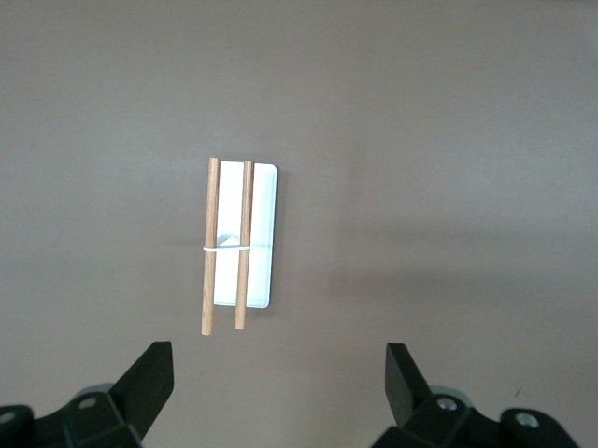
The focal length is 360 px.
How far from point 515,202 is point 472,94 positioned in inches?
7.50

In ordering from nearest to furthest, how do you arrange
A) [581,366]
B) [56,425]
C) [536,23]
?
[56,425] → [536,23] → [581,366]

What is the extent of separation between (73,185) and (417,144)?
57.8cm

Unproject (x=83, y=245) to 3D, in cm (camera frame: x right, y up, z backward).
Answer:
(-37.5, -2.9, -61.7)

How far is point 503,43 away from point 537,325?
472 mm

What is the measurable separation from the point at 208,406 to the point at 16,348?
35.6cm

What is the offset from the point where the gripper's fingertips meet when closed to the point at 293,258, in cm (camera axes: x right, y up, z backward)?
(-0.3, 1.2, -44.8)

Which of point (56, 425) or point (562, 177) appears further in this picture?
point (562, 177)

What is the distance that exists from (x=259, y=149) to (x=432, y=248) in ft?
1.090

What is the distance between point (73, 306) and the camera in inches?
24.73

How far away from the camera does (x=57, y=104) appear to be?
594mm

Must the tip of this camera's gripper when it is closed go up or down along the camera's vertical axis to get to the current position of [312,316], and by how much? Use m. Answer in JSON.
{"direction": "down", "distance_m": 0.090}

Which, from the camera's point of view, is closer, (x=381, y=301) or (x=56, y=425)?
(x=56, y=425)

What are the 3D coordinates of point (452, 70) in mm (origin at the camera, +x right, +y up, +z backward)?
(242, 254, -578)

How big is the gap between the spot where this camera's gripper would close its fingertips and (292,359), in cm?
49.6

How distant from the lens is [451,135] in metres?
0.588

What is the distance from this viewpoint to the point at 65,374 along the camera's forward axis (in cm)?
64.1

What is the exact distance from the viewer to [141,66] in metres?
0.586

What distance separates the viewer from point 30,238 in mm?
617

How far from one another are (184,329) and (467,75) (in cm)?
63.6

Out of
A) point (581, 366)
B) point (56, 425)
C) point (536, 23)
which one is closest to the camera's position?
point (56, 425)

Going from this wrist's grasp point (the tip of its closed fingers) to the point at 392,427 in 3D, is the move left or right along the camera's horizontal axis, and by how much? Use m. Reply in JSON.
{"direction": "right", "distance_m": 0.033}

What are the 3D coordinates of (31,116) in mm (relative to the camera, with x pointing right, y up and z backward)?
(-450, 186, -596)

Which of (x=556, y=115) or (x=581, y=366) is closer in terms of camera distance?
(x=556, y=115)

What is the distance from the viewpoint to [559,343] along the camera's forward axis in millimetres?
620

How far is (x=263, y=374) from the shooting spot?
0.635 m

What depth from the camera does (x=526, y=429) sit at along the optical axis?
0.092 meters
